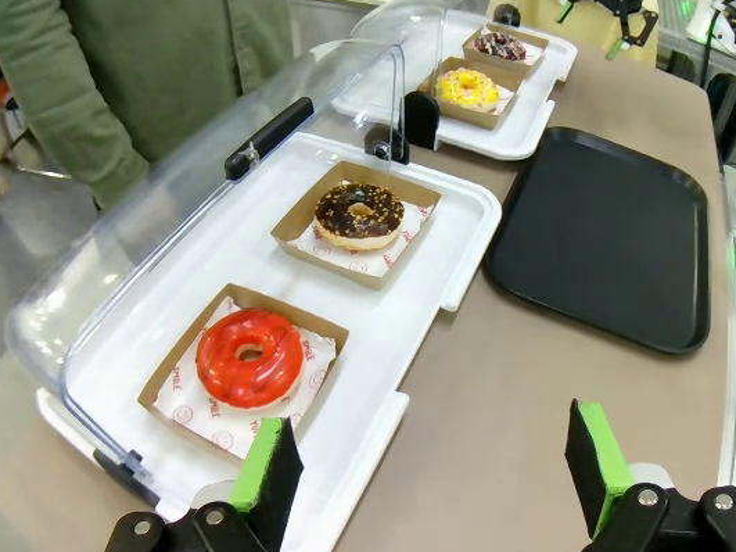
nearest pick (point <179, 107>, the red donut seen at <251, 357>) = The red donut seen at <251, 357>.
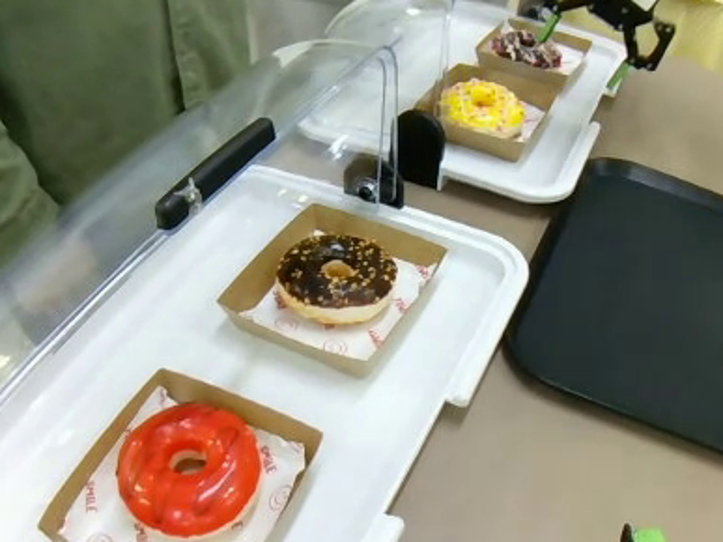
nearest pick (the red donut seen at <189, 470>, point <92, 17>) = The red donut seen at <189, 470>.
